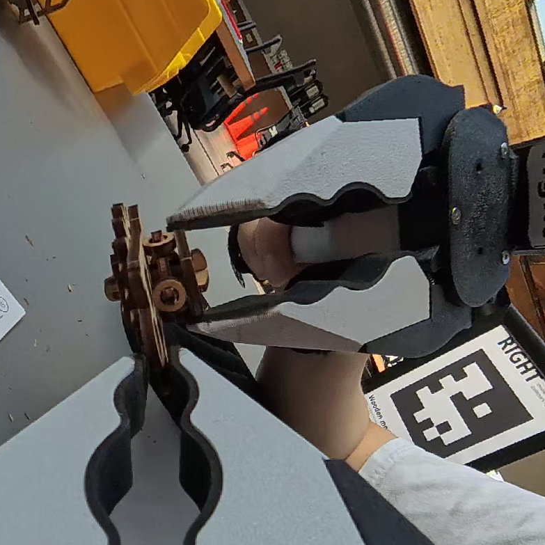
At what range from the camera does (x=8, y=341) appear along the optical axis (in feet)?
0.62

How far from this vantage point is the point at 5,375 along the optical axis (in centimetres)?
17.6

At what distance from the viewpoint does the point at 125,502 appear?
0.21 meters

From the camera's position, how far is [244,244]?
280mm

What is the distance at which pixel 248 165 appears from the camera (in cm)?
17.4

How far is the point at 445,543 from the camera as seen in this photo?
1.310 ft

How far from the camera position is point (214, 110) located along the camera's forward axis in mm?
3153

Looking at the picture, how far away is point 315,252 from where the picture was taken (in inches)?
9.72

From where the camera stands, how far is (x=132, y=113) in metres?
0.55
